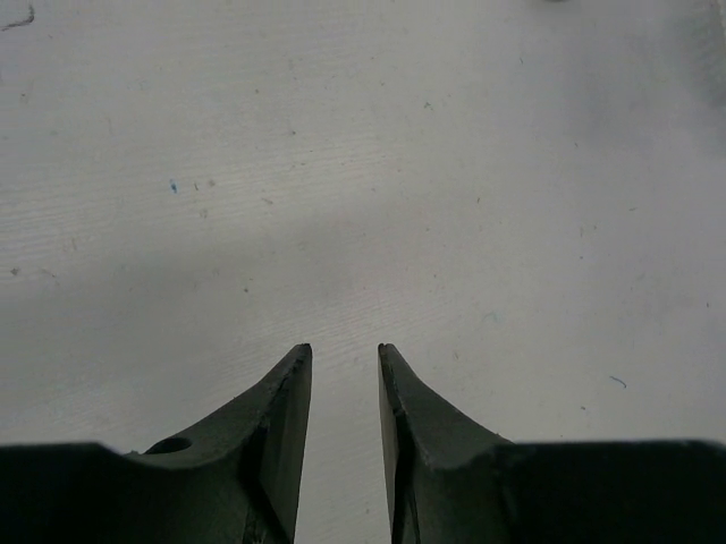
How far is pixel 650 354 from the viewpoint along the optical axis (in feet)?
1.266

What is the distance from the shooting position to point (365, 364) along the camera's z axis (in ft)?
0.886

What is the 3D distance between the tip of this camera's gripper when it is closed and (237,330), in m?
0.109

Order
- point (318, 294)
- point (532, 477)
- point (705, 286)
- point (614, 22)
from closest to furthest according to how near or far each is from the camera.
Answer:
point (532, 477) < point (318, 294) < point (614, 22) < point (705, 286)

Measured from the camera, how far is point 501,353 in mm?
314

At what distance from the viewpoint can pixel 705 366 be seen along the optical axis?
422 millimetres

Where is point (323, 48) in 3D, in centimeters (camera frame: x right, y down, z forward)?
(-2.6, -12.8, 24.7)

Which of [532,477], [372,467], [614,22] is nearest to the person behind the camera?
[532,477]

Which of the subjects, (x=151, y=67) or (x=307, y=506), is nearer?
(x=151, y=67)

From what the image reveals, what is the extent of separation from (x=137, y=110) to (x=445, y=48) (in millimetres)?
186

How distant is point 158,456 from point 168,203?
0.595ft

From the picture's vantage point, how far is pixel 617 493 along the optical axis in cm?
3.1

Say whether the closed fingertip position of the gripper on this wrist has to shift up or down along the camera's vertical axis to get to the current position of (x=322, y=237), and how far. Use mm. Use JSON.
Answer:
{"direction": "up", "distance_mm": 46}

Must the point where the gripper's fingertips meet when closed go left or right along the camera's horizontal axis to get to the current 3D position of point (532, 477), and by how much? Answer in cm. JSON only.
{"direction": "right", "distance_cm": 2.0}

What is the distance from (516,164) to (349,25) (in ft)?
0.472

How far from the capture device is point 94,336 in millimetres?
209

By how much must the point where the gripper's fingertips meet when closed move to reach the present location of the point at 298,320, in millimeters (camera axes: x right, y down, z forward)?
(-32, 1, 103)

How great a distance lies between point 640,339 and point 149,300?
1.251ft

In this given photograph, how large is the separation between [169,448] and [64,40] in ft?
0.701

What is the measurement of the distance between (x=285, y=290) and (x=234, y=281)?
0.028 m

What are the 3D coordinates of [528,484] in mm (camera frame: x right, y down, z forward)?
(11, 15, 31)

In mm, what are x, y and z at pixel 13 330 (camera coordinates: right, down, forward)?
(-160, 25, 196)

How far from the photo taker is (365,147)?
0.857 ft

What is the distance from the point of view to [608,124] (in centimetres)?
34.5

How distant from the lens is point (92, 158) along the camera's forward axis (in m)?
0.204

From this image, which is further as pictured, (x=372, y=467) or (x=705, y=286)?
(x=705, y=286)

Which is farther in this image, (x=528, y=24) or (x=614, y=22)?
(x=614, y=22)
